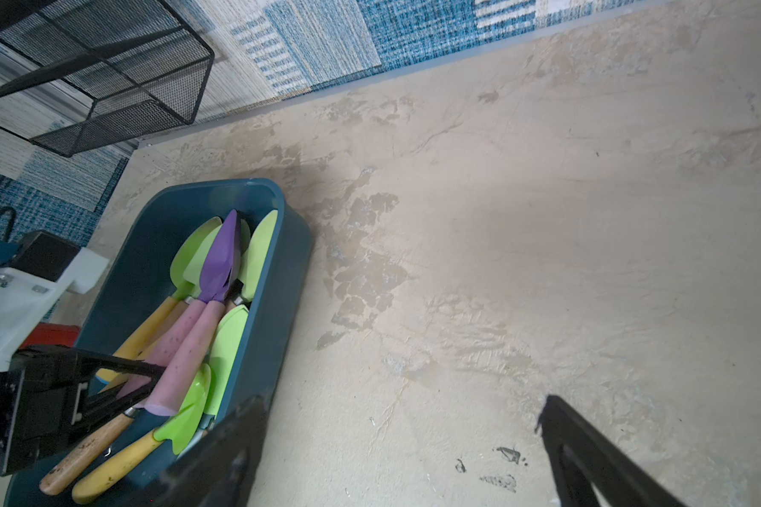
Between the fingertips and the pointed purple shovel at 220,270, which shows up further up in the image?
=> the pointed purple shovel at 220,270
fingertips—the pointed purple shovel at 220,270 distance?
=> roughly 32.5cm
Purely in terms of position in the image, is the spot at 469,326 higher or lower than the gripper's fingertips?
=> higher
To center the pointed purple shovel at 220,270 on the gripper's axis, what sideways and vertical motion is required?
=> left by 21.9cm and down by 7.9cm
